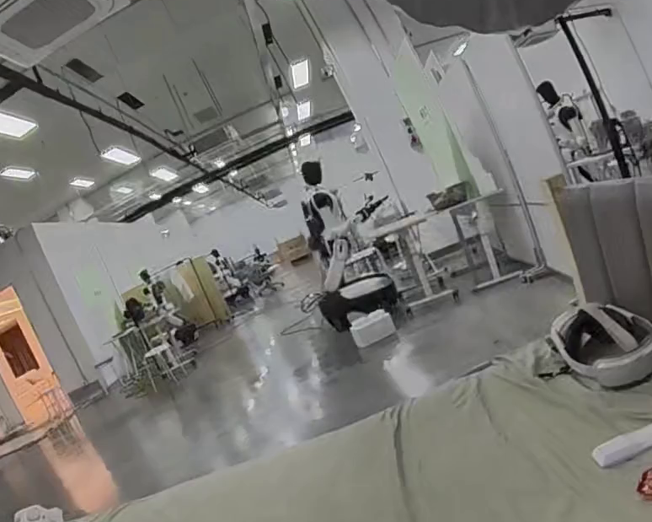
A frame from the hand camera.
the point at x=246, y=448 distance from lens - 8.7 ft.
the point at x=317, y=336 distance from lens - 15.7 ft.
the point at x=438, y=119 distance from lens - 13.3 ft.
